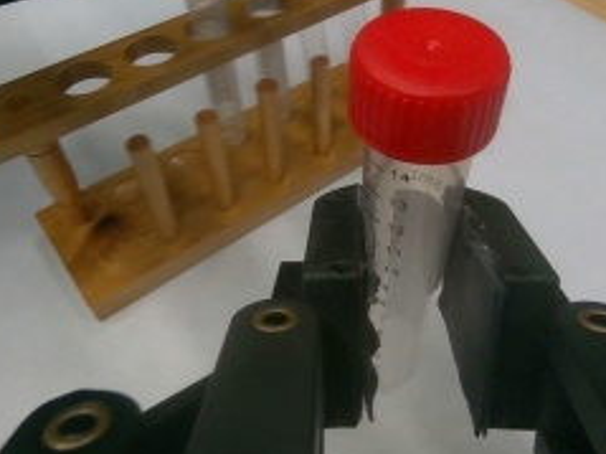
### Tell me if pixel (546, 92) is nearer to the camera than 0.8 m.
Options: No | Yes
Yes

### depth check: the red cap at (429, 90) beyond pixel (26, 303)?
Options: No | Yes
No

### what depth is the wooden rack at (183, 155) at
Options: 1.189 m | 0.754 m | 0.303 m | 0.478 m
0.303 m

